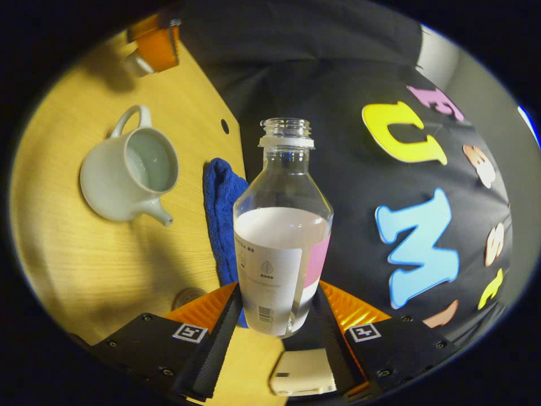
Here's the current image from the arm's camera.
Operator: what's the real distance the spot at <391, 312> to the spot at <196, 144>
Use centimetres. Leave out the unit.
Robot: 74.4
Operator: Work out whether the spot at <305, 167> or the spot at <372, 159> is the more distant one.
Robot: spot at <372, 159>
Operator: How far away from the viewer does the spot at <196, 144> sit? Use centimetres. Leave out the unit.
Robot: 35.4
